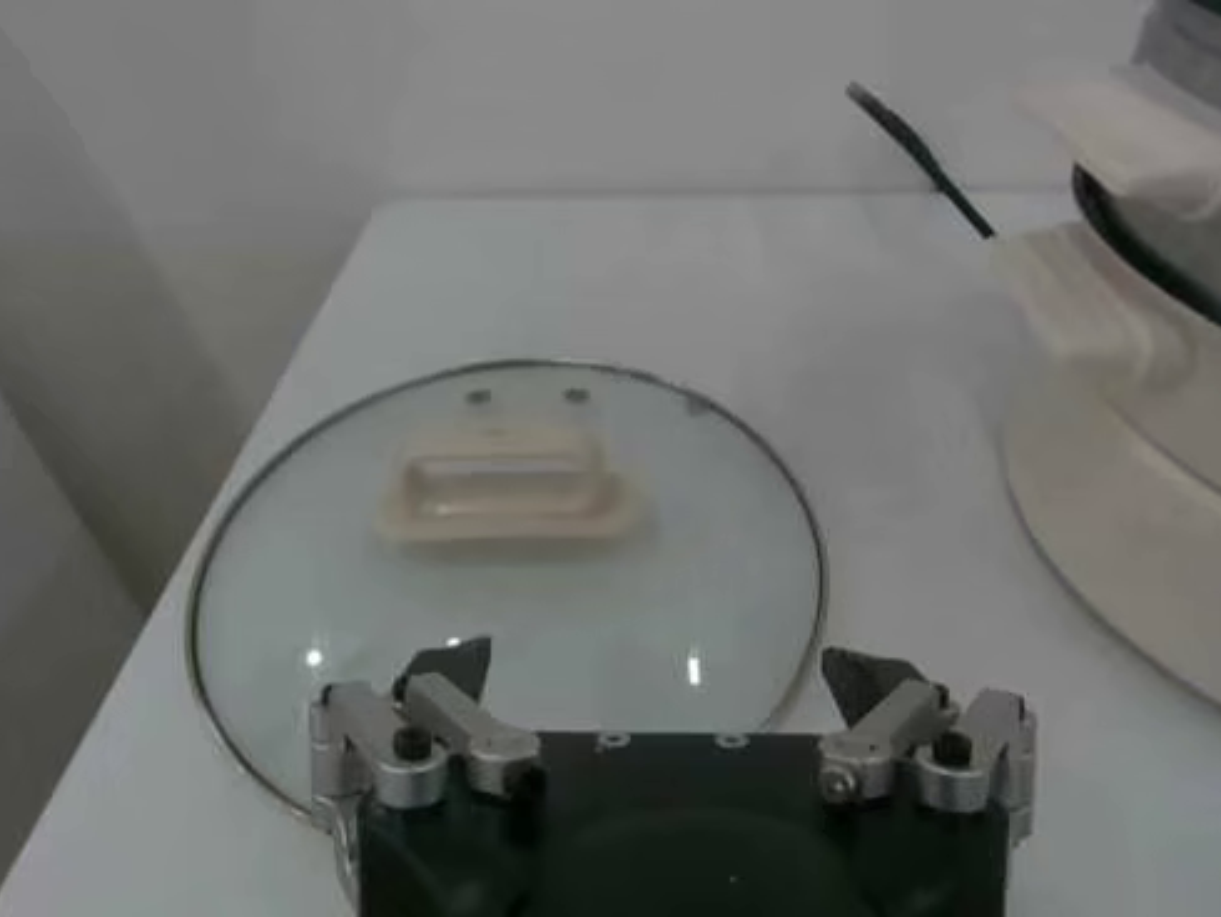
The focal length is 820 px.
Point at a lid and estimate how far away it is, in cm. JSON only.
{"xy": [541, 504], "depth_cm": 34.8}
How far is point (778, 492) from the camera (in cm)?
39.7
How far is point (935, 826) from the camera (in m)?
0.140
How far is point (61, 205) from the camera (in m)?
0.651
